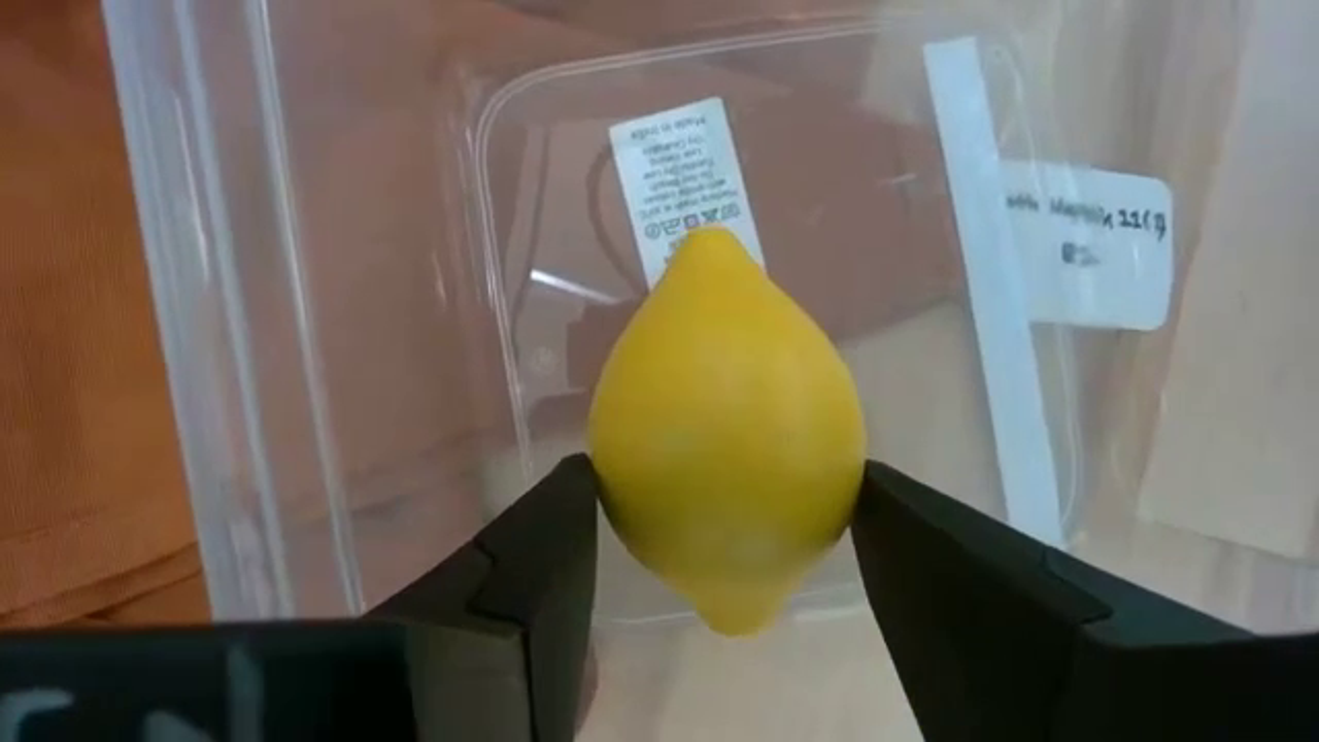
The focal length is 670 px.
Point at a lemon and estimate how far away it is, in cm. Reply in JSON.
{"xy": [726, 429], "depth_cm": 9.2}
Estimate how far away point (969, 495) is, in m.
0.149
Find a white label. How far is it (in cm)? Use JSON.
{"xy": [674, 153], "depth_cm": 14.6}
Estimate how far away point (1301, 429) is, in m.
0.154
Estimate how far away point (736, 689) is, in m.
0.146
